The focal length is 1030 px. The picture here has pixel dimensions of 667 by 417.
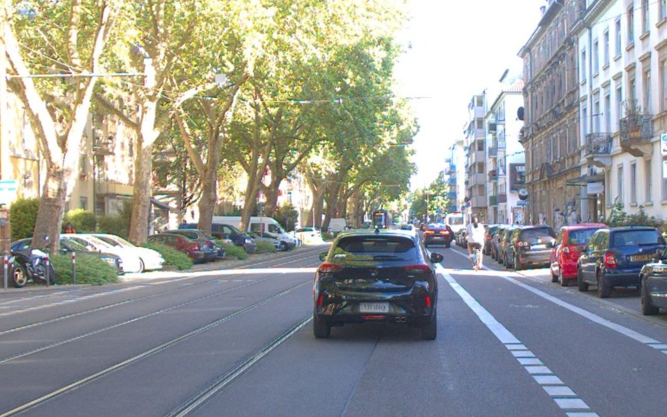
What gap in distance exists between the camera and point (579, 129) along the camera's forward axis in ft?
196

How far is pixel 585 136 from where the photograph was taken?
58.7 m

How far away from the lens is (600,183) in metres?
53.3

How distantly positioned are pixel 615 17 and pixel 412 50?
2811 centimetres

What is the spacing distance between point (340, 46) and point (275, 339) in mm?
35890

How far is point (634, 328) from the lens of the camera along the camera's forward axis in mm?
15164

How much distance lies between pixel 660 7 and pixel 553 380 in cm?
3421

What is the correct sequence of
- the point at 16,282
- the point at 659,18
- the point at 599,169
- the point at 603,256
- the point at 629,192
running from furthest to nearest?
1. the point at 599,169
2. the point at 629,192
3. the point at 659,18
4. the point at 16,282
5. the point at 603,256

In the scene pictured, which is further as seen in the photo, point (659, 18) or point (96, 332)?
point (659, 18)

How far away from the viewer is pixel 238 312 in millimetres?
19447

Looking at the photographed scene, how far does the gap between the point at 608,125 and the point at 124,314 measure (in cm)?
3817

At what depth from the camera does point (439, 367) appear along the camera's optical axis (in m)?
11.1

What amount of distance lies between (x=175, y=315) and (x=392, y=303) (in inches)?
276

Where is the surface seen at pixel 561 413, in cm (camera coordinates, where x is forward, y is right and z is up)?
(836, 188, -161)

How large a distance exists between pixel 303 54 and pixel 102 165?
3571 cm

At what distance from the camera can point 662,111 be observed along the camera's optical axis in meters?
41.1

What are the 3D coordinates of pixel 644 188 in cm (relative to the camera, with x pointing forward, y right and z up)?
(4423, 1362, 83)

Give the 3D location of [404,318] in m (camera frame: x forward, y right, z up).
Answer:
(13.36, 0.93, -1.37)

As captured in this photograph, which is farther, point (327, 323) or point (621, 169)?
point (621, 169)

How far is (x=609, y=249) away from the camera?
71.1 ft

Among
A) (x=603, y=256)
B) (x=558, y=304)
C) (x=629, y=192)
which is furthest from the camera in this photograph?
(x=629, y=192)

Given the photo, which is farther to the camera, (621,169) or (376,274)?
(621,169)

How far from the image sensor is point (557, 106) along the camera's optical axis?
224ft
